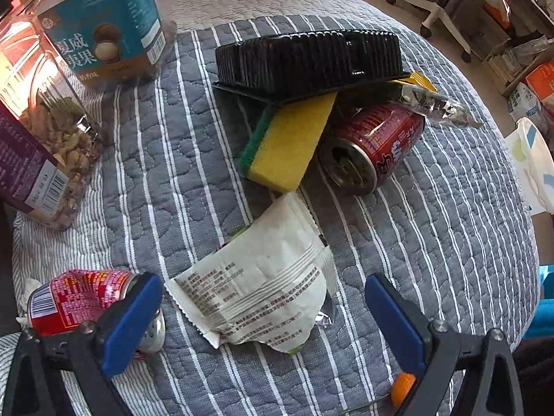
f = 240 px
After the dented pink-and-red can at (76, 302) and the yellow sponge at (293, 140) trade places, the dented pink-and-red can at (76, 302) ends up on which side of where it started in the image, left or right? Format: JSON -> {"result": "right"}
Could a hand that only just wraps around the crumpled white wrapper at (261, 278) manage to wrap around the yellow sponge at (293, 140)? Format: JSON -> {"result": "yes"}
If you packed items into a bag while scanning the picture left to right, would the silvery wrapper at (438, 107) go in after the crumpled white wrapper at (261, 278)? Format: JSON -> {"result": "yes"}
If you faced the camera, which of your ears, right or left, would be farther from the silvery wrapper at (438, 107)? Format: JSON -> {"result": "right"}
Which of the crumpled white wrapper at (261, 278) or the silvery wrapper at (438, 107) leaves more empty space between itself and the bottom of the image? Format: JSON -> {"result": "the silvery wrapper"}
Reading the photo as a north-up map, which of the yellow sponge at (293, 140) or the dented pink-and-red can at (76, 302) would you reach first when walking in from its northern edge? Format: JSON -> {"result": "the yellow sponge"}
